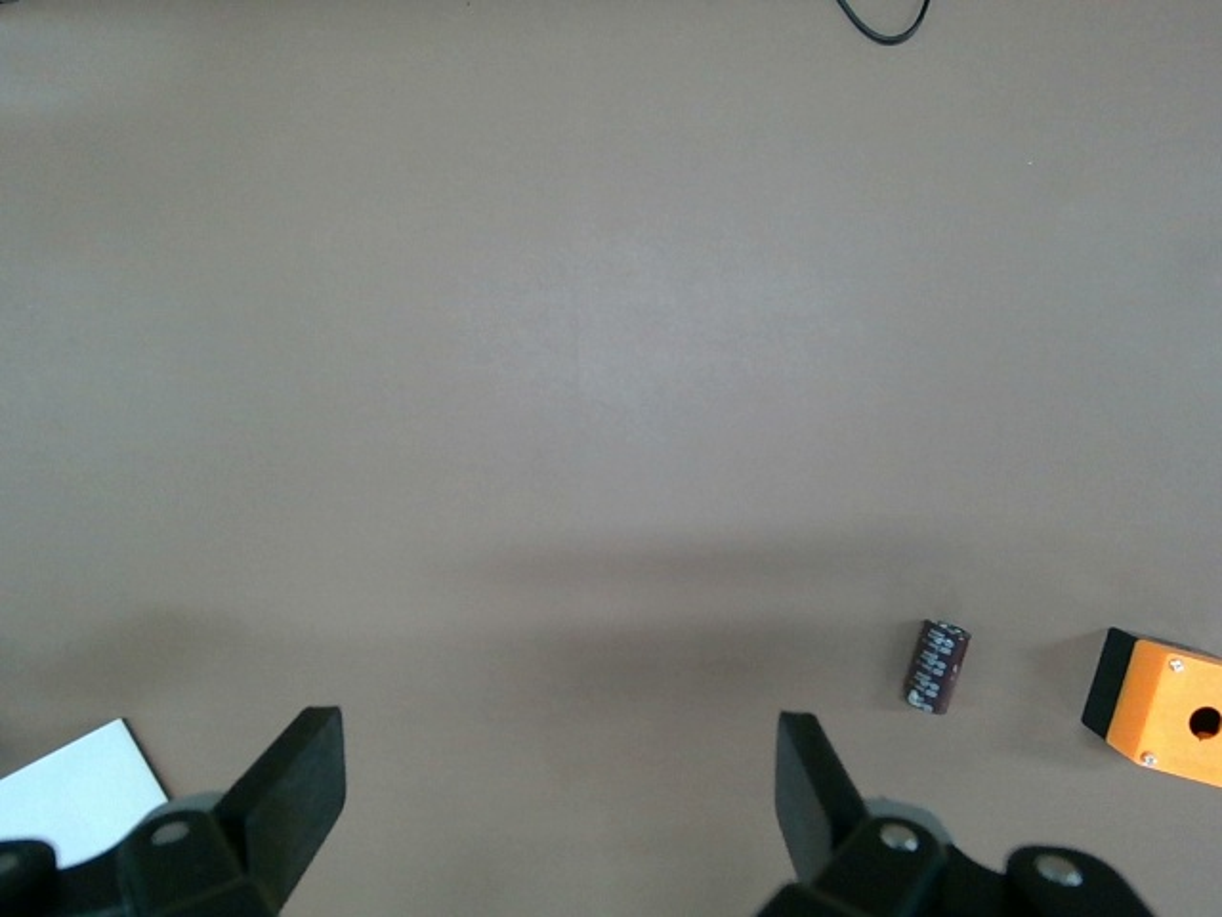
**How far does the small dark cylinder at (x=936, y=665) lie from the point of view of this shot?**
approx. 0.524 m

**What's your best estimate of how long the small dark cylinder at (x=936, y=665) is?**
approx. 0.066 m

